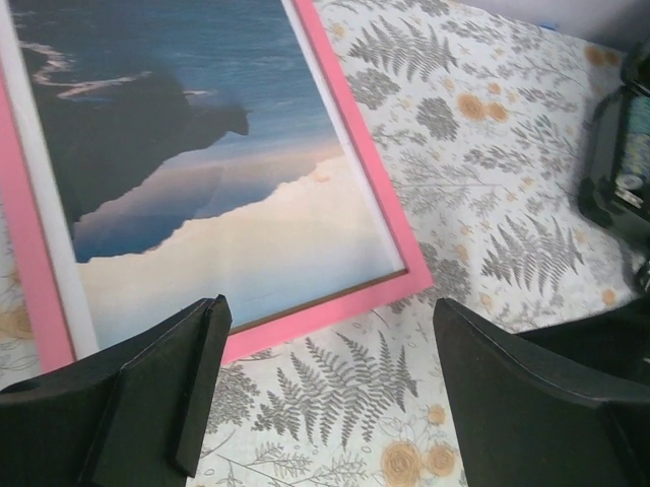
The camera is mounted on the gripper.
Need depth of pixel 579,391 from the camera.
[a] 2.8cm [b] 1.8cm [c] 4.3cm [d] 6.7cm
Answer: d
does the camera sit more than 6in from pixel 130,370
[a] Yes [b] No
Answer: b
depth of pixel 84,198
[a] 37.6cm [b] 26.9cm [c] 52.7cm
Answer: a
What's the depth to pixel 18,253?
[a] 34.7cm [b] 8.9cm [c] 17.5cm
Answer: a
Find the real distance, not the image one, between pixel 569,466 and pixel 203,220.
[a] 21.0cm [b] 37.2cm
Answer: b
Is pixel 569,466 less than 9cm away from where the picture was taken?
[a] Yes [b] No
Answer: a
